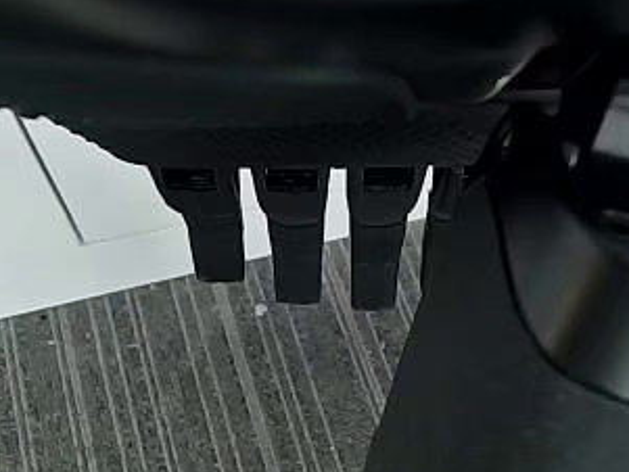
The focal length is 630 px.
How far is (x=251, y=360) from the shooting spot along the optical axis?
583 mm

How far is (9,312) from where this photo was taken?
581 mm

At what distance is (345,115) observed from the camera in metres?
0.064

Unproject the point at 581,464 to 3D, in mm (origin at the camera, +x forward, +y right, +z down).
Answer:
(58, 25, 22)

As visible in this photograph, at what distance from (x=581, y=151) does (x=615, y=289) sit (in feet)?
0.043

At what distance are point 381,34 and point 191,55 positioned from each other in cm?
1.6

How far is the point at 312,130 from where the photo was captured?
0.082 meters

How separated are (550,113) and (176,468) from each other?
0.539m

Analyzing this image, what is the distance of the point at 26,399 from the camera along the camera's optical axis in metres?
0.550

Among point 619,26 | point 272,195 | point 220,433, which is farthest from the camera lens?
point 220,433

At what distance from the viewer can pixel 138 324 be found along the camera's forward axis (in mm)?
588

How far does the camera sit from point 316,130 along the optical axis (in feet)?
0.268

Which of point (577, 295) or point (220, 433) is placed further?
point (220, 433)

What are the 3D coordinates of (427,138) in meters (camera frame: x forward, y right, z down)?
(0.084, 0.015, -0.013)

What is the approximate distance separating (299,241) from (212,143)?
61 mm

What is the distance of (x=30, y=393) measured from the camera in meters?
0.553

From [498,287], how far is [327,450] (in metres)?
0.529

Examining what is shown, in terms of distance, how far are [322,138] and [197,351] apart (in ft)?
1.718

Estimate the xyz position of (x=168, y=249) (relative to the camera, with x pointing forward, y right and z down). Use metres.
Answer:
(0.573, -0.131, 0.013)

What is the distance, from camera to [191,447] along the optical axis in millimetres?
544

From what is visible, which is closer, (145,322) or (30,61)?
(30,61)

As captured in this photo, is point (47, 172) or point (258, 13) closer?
point (258, 13)

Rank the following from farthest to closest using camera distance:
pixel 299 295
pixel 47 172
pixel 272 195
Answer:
pixel 47 172 → pixel 299 295 → pixel 272 195
